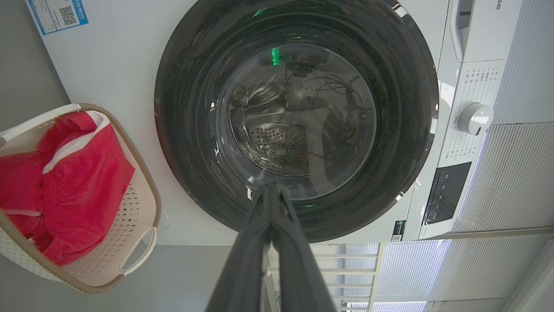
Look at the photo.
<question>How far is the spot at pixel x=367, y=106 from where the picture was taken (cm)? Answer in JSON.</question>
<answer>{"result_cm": 35.5}</answer>
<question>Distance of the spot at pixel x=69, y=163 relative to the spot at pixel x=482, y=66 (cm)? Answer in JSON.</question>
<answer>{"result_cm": 62.7}</answer>
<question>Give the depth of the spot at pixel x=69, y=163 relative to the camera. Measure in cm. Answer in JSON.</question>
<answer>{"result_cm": 29.3}</answer>
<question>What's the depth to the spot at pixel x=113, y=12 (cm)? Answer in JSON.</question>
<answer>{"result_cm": 31.6}</answer>
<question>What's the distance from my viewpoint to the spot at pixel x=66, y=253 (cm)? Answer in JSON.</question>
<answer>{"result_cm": 28.6}</answer>
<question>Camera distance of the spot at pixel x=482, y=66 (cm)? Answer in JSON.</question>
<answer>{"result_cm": 30.6}</answer>
